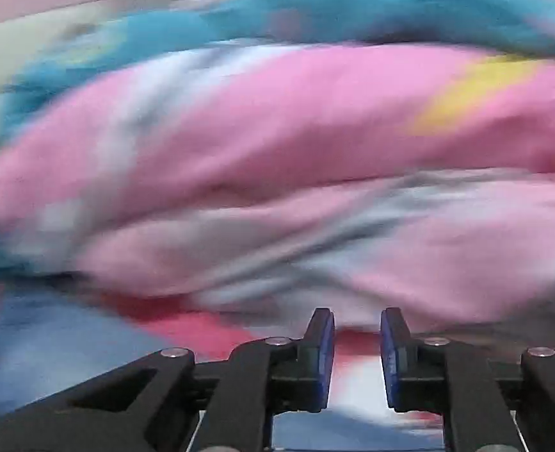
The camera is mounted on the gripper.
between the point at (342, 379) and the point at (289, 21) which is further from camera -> point at (289, 21)
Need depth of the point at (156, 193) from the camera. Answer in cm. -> 48.5
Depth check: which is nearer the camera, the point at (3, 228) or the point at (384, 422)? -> point at (384, 422)
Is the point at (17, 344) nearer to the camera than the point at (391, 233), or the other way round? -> point at (391, 233)
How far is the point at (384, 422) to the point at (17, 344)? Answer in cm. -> 45.2
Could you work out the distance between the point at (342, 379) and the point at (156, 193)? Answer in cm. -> 25.9
